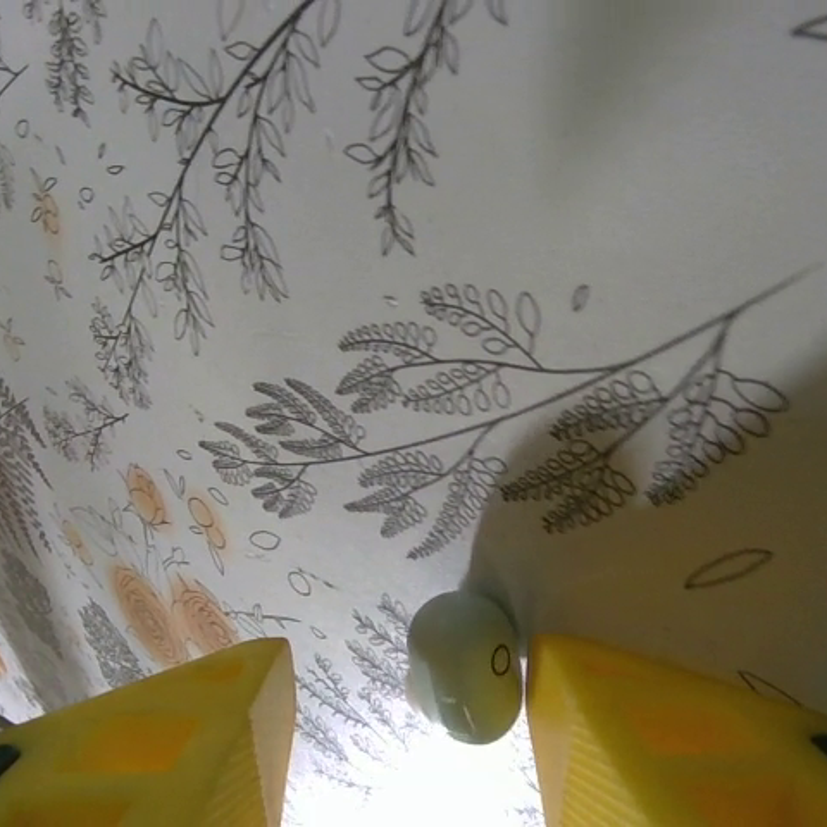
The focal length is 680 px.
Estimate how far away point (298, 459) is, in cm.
11.7
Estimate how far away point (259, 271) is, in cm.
10.4
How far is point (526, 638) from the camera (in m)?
0.097
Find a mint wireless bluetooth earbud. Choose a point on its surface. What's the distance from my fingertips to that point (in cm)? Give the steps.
Where the fingertips would meet: at (411, 669), depth ≈ 9.3 cm
Mint wireless bluetooth earbud: at (464, 667), depth ≈ 9.0 cm
Ahead = object depth − fingertip depth = 9.0 − 9.3 = -0.3 cm
Right of the fingertips ≈ 0.7 cm
Down from the fingertips ≈ -0.1 cm
Total distance = √(ahead² + right² + down²) = √((-0.3)² + 0.7² + (-0.1)²) = 0.8 cm
